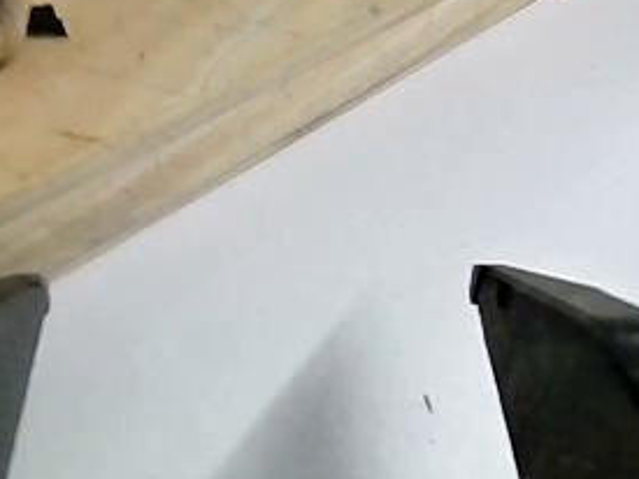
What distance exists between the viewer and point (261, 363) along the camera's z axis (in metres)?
0.120

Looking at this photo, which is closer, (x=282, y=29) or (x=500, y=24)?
(x=282, y=29)

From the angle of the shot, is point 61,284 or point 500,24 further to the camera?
point 500,24

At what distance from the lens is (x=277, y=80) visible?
0.120 m

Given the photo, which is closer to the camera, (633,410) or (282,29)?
(633,410)

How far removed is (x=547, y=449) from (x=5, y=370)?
0.063m

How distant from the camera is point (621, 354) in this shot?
7.0 cm

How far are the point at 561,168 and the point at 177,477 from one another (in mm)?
105

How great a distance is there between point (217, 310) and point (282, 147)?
0.123 feet

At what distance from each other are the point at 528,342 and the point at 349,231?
54 mm

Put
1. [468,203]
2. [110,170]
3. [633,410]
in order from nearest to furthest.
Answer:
[633,410] → [110,170] → [468,203]

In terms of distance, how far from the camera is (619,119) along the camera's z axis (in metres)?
0.172

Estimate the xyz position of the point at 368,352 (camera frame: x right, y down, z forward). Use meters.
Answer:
(0.008, 0.020, 0.126)

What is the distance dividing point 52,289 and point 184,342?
2.4cm

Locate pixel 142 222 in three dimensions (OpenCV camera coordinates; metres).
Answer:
(-0.031, -0.003, 0.123)

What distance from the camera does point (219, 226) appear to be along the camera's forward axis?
12.9 centimetres

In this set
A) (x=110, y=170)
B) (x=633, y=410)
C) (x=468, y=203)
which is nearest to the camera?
(x=633, y=410)

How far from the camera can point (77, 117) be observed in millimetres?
101

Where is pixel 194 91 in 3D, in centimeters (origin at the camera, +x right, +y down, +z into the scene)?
(-2.0, -2.3, 10.9)

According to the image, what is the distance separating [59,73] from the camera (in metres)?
0.104

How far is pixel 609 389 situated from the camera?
0.070 m

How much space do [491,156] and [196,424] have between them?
86mm

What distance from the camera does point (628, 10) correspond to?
19.3 cm
